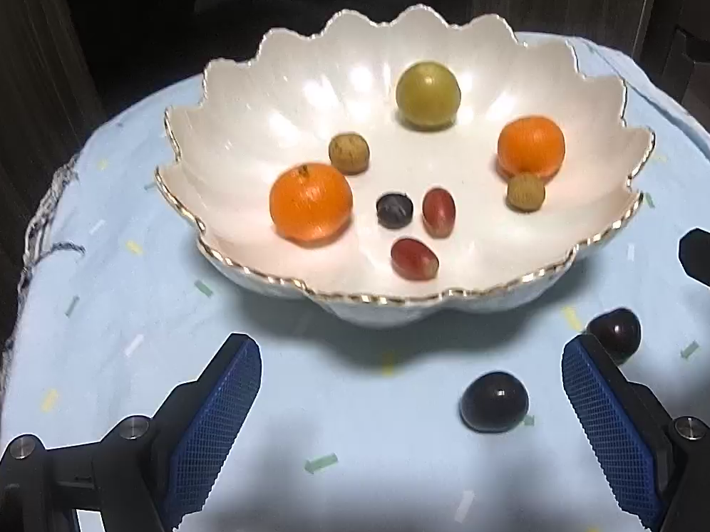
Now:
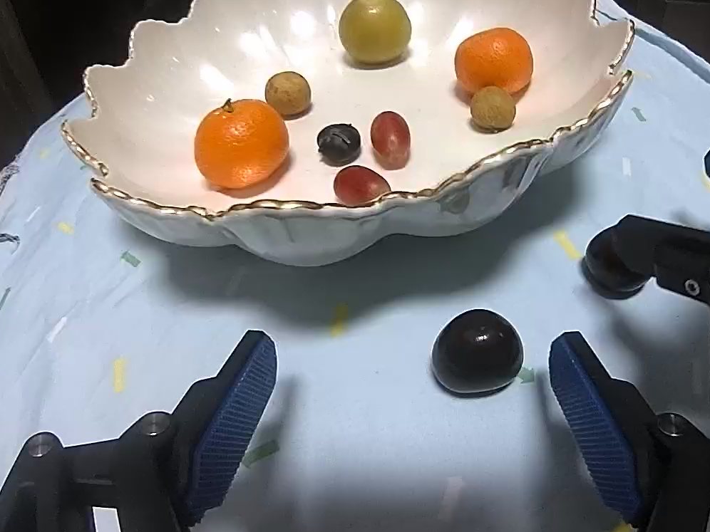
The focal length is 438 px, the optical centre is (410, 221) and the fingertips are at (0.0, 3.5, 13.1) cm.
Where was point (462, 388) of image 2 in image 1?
[481, 427]
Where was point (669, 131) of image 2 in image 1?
[673, 218]
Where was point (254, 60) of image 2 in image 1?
[315, 108]
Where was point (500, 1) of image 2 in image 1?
[541, 81]
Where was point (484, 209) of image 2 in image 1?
[518, 299]
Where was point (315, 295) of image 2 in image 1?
[369, 341]
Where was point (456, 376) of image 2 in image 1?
[478, 418]
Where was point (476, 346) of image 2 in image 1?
[495, 398]
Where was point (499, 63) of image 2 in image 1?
[536, 153]
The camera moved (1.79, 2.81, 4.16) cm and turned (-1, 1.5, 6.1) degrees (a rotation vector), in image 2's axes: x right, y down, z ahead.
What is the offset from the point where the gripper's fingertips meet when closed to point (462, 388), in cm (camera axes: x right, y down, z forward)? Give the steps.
Match in image 1: (481, 427)
Lens distortion: too large to triangulate
Estimated depth ≈ 12.5 cm
Right of the camera ≈ 1.6 cm
Down from the camera ≈ 5.1 cm
Offset = (right, down, depth) − fingertips = (1.6, 5.1, 12.5) − (0.0, 3.5, 13.1) = (1.6, 1.6, -0.6) cm
Between the fingers? maybe
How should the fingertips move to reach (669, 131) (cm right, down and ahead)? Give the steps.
Match in image 1: (673, 218)
Lens distortion: too large to triangulate
Estimated depth ≈ 21.9 cm
Right of the camera ≈ 15.0 cm
Down from the camera ≈ -5.2 cm
Offset = (right, down, depth) − fingertips = (15.0, -5.2, 21.9) − (0.0, 3.5, 13.1) = (15.0, -8.7, 8.8) cm
Between the fingers? no
